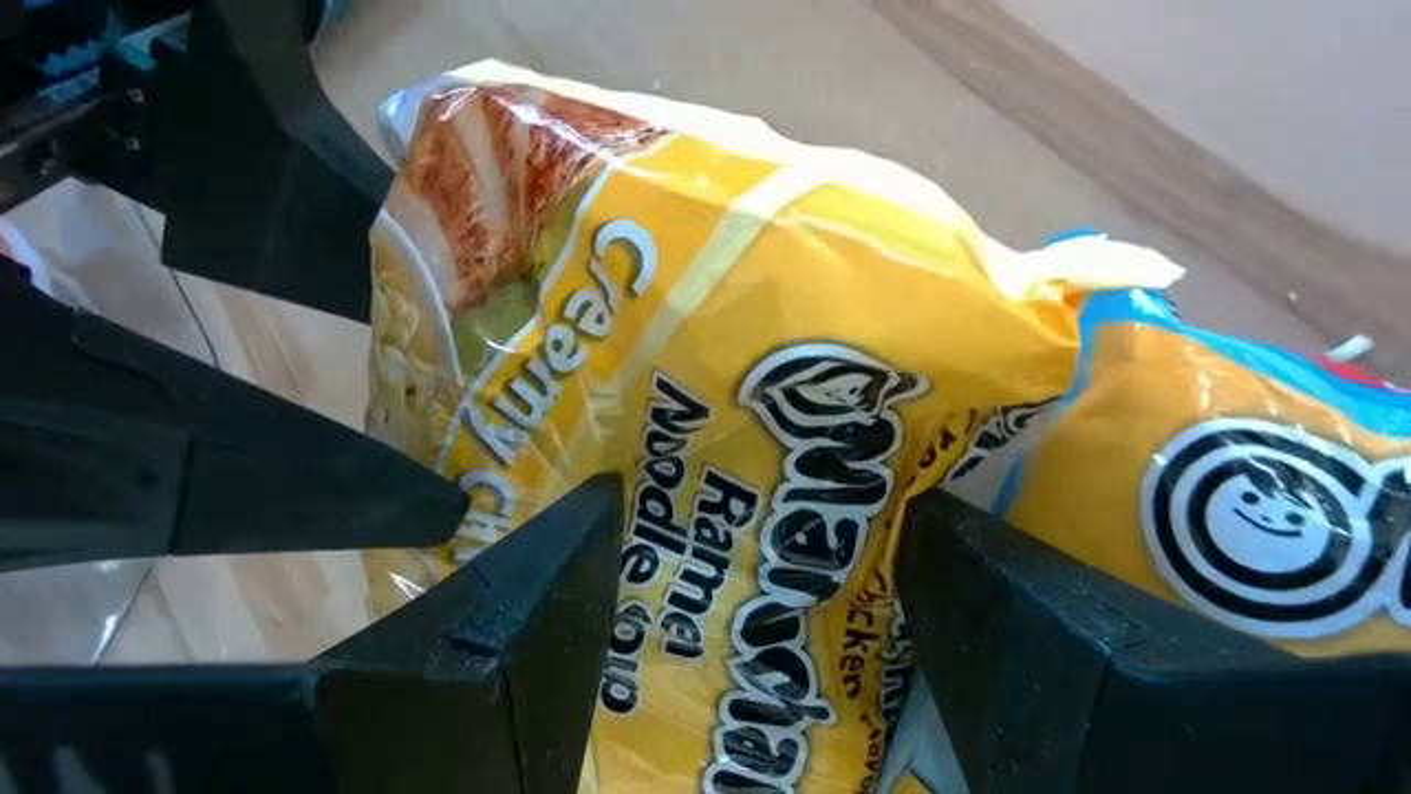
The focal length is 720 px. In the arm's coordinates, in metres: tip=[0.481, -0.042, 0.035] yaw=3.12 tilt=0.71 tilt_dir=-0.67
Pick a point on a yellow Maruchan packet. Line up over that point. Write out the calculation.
Yellow Maruchan packet: pixel (697, 307)
Going straight down, the gripper lands at: (768, 516)
Gap right in the image ≈ 0.008 m (measured parallel to the ground, though from here the point appears left of the landing spot)
Gap up in the image ≈ 0.027 m
Image right, in the arm's axes = (cos(yaw), sin(yaw)) = (cos(3.12), sin(3.12)) = (-1.000, 0.022)
Image up, in the arm's axes = (-sin(yaw), cos(yaw)) = (-0.022, -1.000)
Move = gap right × image right + gap up × image up = 0.008 × (-1.000, 0.022) + 0.027 × (-0.022, -1.000) = (-0.009, -0.027) m
Target = tip + move = (0.481, -0.042) + (-0.009, -0.027) = (0.472, -0.069) m
Distance to move = √((-0.009)² + (-0.027)²) = 0.028 m
Already lined up (within 0.02 m)? 0.028 ≥ 0.02, so no
